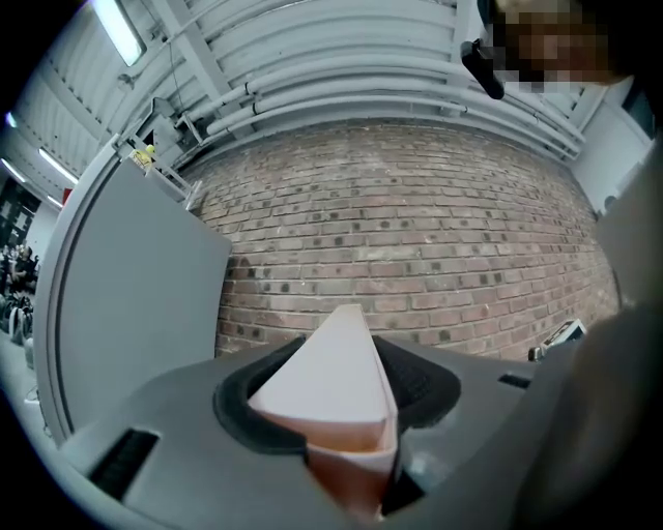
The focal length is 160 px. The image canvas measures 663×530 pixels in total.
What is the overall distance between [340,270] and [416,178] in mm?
568

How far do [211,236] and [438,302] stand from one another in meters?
0.81

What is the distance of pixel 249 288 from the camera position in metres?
0.58

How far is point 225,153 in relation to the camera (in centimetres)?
103.9

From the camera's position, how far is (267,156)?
868 millimetres

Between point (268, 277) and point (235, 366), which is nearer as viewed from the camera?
point (235, 366)

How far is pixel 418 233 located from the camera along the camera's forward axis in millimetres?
545

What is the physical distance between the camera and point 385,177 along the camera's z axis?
25.84 inches

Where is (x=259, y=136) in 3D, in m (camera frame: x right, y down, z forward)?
(-0.619, -1.064, 1.026)

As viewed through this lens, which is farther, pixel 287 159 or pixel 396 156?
pixel 287 159

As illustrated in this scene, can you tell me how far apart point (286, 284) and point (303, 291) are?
0.07 meters

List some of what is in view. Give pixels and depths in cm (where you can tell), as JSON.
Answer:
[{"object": "tall grey panel", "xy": [136, 290]}, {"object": "pale pink folder", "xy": [321, 372]}, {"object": "strip light", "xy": [115, 31]}, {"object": "brick wall", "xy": [414, 239], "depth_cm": 53.9}]

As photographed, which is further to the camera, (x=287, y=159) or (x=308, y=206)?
(x=287, y=159)

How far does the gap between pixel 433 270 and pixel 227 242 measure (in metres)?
0.78

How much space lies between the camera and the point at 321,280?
544 millimetres

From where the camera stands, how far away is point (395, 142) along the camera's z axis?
74.3 cm

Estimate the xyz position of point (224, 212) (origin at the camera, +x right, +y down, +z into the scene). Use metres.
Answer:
(-0.612, -0.281, 0.752)

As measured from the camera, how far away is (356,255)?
0.55 meters
